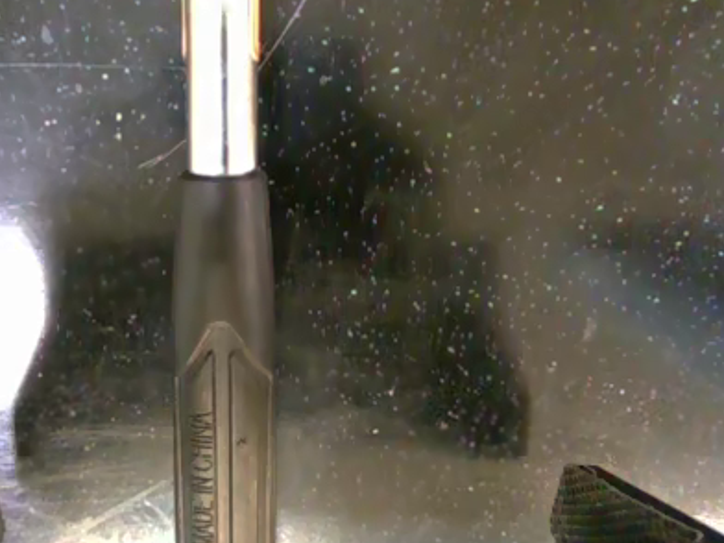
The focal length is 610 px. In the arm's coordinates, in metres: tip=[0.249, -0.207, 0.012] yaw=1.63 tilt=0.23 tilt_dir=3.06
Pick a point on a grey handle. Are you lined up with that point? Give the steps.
Grey handle: pixel (226, 414)
Spot straight below the gripper: (279, 467)
Offset right in the picture ≈ -0.008 m
Offset up in the picture ≈ 0.012 m
Picture right, in the arm's axes = (cos(yaw), sin(yaw)) = (cos(1.63), sin(1.63)) = (-0.059, 0.998)
Picture up, in the arm's axes = (-sin(yaw), cos(yaw)) = (-0.998, -0.059)
Move = offset right * picture right + offset up * picture up = -0.008 * (-0.059, 0.998) + 0.012 * (-0.998, -0.059) = (-0.012, -0.009) m
New position = tip + move = (0.249, -0.207) + (-0.012, -0.009) = (0.237, -0.216) m
Length of the move = sqrt((-0.012)^2 + (-0.009)^2) = 0.015 m
Lined up (within 0.02 m)? 0.015 < 0.02, so yes
